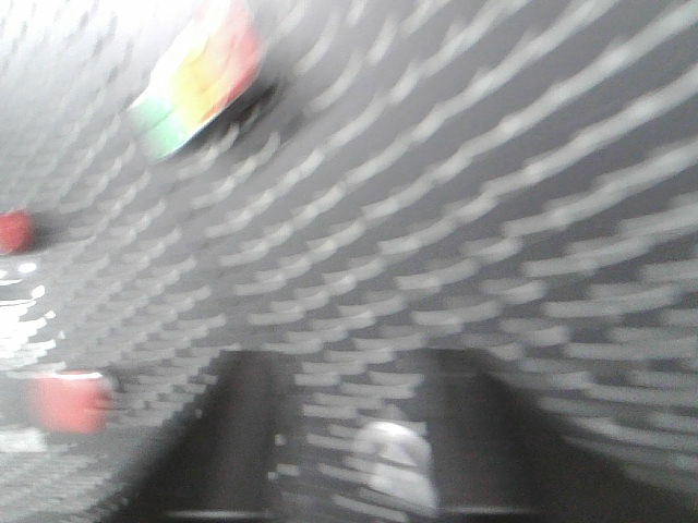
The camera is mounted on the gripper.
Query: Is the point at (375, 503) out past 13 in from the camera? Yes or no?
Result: No.
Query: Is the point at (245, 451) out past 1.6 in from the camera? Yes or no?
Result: Yes.
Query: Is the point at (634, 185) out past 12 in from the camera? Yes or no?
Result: No.
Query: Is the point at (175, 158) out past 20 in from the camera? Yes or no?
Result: No.
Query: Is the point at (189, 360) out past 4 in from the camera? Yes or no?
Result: Yes.
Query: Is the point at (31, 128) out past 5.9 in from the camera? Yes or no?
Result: Yes.
